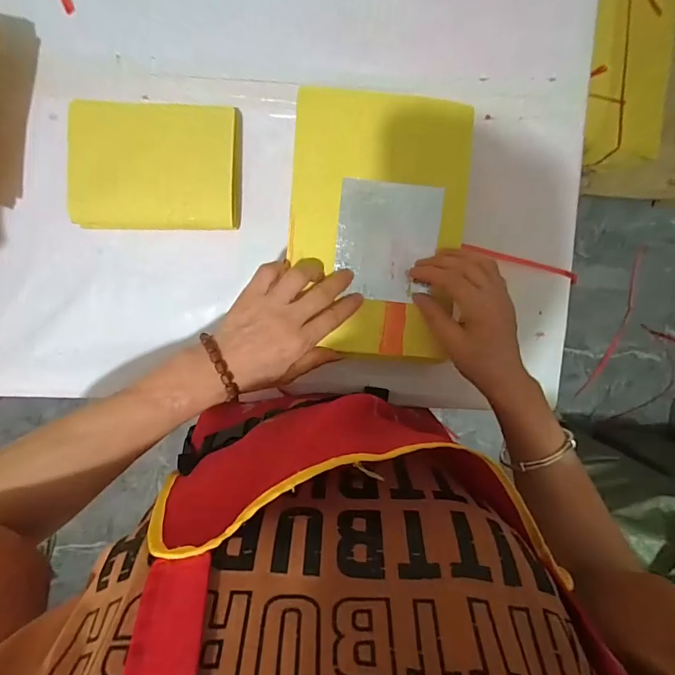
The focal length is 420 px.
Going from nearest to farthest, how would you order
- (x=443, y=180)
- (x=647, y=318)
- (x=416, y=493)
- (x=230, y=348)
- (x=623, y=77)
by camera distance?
(x=416, y=493)
(x=230, y=348)
(x=443, y=180)
(x=623, y=77)
(x=647, y=318)

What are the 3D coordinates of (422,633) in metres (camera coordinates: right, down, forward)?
(0.032, 0.111, 0.155)

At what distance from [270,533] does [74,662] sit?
0.269 ft

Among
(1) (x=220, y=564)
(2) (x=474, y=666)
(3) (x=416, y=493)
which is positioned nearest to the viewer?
(2) (x=474, y=666)

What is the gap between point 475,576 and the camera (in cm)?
17.4

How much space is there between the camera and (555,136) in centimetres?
42.4

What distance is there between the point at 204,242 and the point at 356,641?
40.4cm

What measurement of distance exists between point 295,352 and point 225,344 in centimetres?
5.6

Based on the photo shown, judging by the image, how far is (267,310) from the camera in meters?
0.331

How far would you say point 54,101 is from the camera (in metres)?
0.413

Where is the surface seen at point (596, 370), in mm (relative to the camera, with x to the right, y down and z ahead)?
(877, 111, 1410)

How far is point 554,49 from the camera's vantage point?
16.28 inches

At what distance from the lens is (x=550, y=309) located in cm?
44.5

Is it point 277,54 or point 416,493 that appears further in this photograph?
point 277,54

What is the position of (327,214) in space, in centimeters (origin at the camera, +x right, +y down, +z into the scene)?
(-0.9, -10.9, 37.0)

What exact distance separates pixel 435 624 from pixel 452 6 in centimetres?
52.3

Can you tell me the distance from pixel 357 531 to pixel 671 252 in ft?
5.278

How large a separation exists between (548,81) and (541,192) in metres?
0.109

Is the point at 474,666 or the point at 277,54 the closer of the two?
the point at 474,666

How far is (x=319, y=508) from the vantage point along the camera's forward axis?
19.9 cm

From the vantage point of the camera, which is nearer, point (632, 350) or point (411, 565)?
point (411, 565)

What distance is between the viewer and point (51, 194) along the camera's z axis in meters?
0.421

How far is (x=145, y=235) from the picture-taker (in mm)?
436
